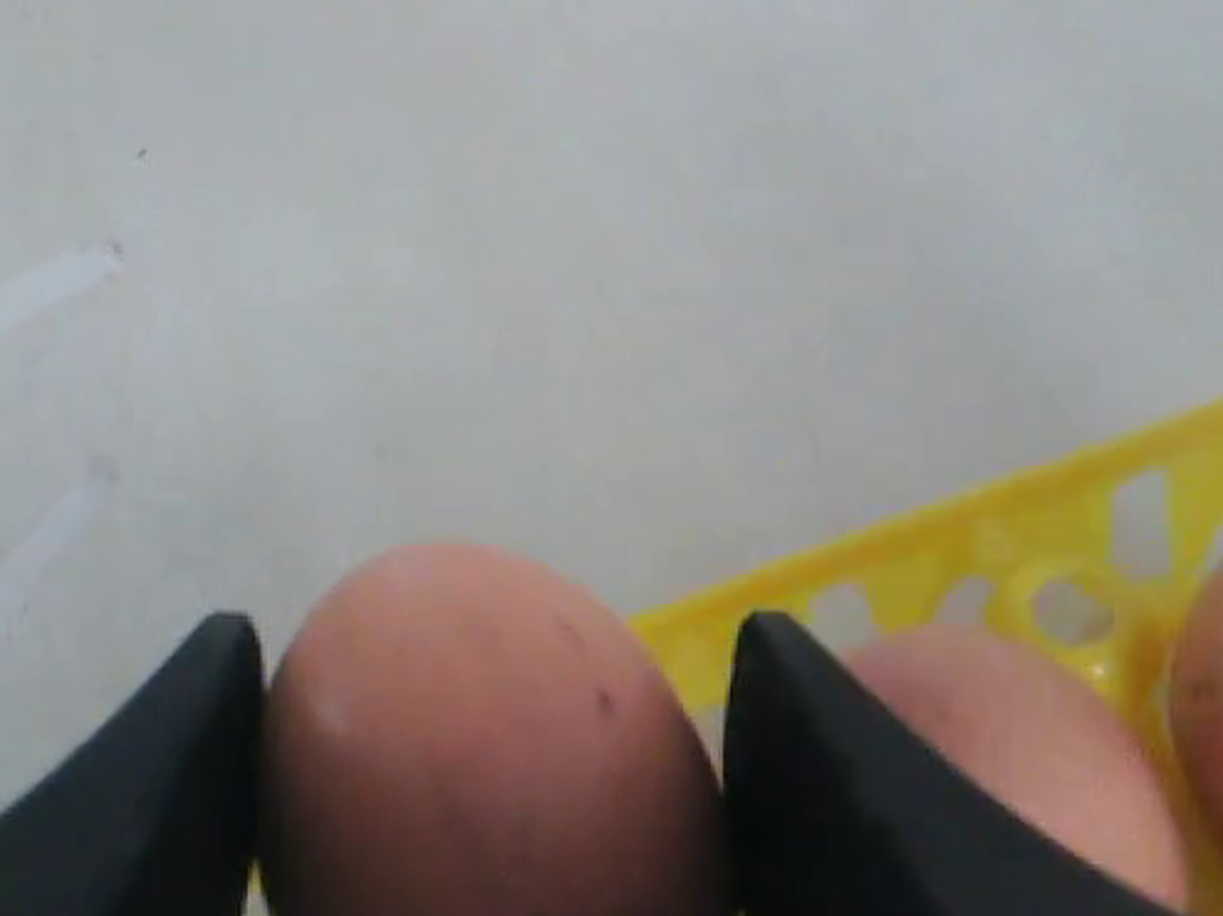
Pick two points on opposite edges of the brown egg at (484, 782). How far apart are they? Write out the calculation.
True size ≈ 3.8 cm
Endpoints: (266, 782), (714, 782)
Size in pixels = 714 - 266 = 448 px
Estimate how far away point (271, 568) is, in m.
0.256
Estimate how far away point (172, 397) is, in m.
0.296
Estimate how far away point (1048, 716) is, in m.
0.127
